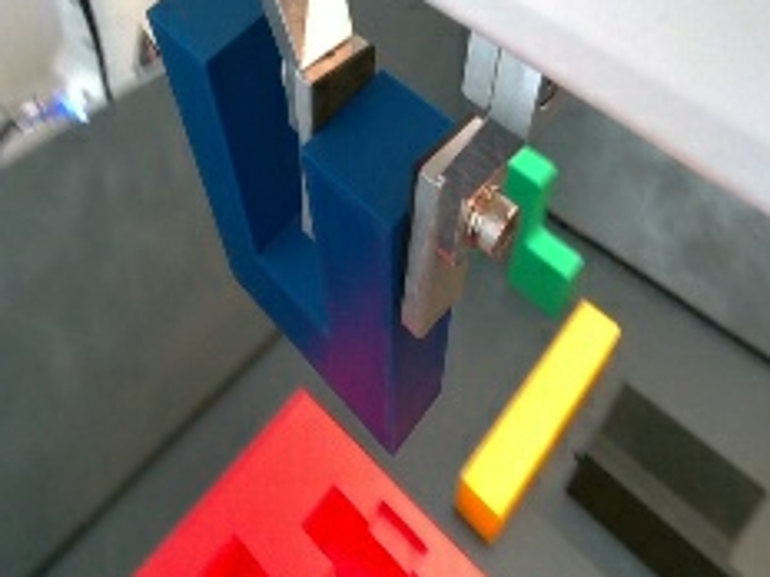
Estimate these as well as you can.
Input: Could you tell me how long the yellow bar at x=509, y=455 is in the real world? No need to be exact. Spell it out.
Output: One hundred ninety-nine millimetres.
Input: From the camera, how far is the yellow bar at x=509, y=455? No need to be exact. Spell it out.
Output: Four hundred twelve millimetres.
